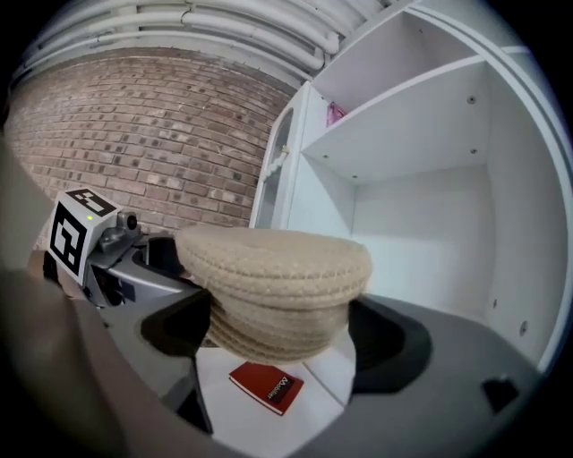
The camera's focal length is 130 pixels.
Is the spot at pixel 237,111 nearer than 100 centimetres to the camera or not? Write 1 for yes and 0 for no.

1

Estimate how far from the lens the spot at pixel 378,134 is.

19.2 centimetres

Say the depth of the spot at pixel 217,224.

60.7 centimetres

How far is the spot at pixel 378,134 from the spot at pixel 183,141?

75.9 centimetres

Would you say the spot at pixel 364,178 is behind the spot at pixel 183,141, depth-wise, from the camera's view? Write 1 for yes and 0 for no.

0

